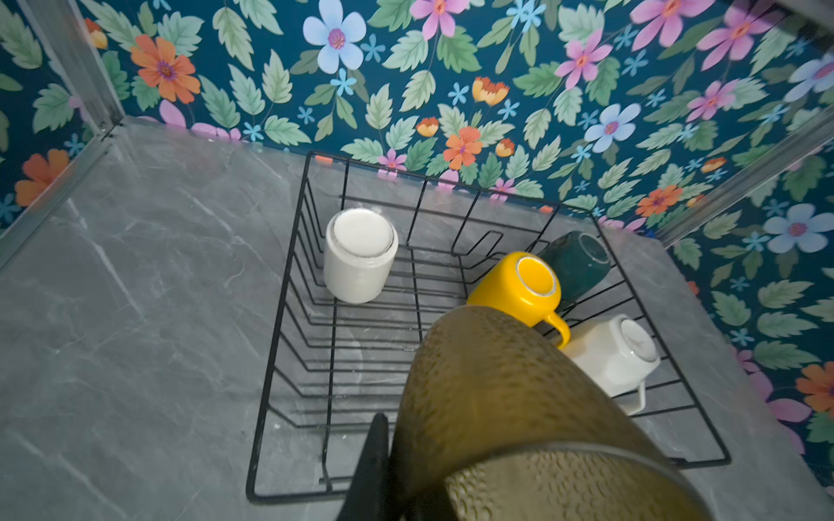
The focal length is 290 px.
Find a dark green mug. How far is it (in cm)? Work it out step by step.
Position in the image: (577, 257)
Edge pixels: (560, 237), (588, 291)
Size in pixels = √((588 - 560)² + (291 - 237)²) = 61 px
Real size ≈ 7.5 cm
Distance = focal length · real size / size in pixels = 290 · 7.5 / 61 = 35.7 cm
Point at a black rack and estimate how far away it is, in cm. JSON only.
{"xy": [343, 348], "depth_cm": 35.0}
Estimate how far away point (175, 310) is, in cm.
32.6
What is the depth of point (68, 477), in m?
0.236
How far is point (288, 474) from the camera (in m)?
0.276
